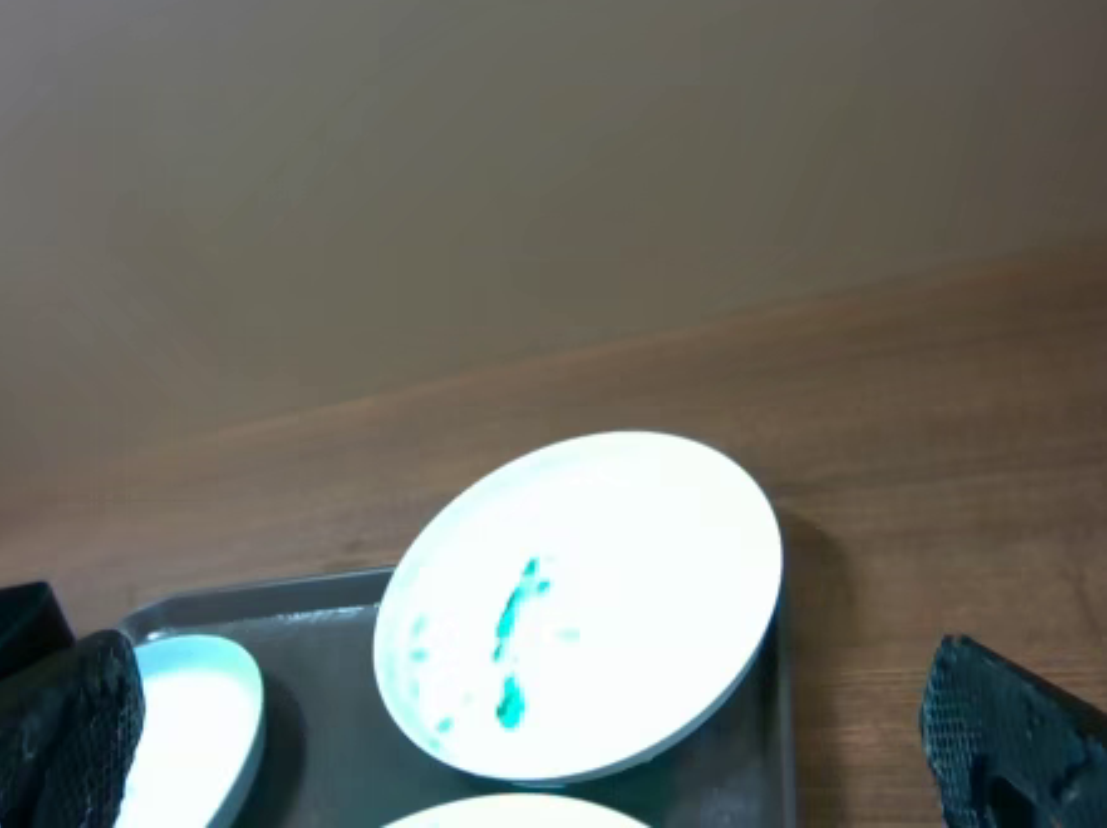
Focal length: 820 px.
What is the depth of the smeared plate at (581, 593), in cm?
33.6
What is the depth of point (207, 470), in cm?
70.1
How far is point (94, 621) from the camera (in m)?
0.54
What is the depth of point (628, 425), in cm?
52.2
